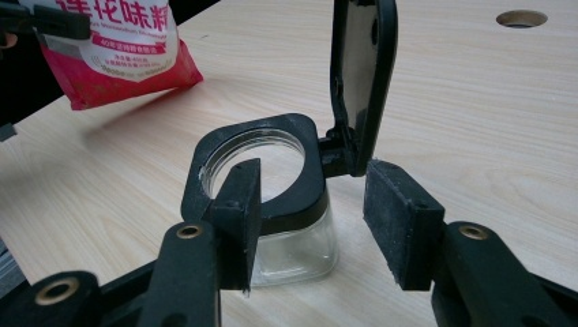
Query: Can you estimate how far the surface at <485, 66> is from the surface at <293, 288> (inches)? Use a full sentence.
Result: The vector from the surface at <293, 288> to the surface at <485, 66> has a length of 11.6 inches.
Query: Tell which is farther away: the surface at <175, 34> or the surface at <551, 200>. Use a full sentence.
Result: Out of the surface at <175, 34> and the surface at <551, 200>, the one further from the camera is the surface at <175, 34>.
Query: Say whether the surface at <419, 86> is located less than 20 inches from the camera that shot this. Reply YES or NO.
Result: YES.
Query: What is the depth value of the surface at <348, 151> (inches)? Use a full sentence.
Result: From the viewpoint of this photo, the surface at <348, 151> is 5.4 inches away.
